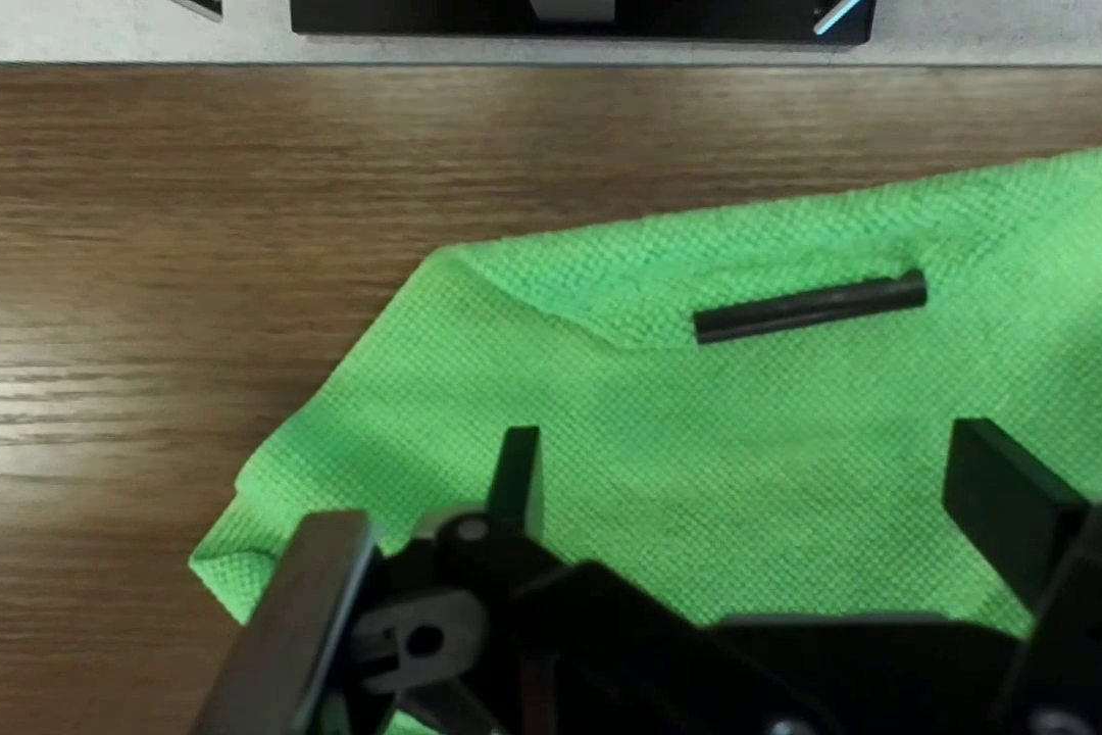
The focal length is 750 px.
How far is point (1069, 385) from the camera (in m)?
0.172
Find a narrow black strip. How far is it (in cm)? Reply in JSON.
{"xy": [882, 294], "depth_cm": 17.1}
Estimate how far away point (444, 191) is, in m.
0.174
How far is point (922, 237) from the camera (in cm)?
16.7
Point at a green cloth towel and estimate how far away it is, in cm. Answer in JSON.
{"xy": [746, 452], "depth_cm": 17.9}
